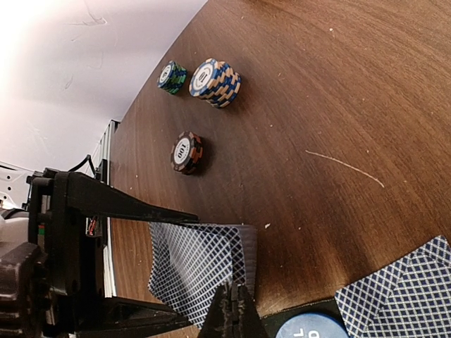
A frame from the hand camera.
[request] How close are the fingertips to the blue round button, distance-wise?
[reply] Approximately 54 mm
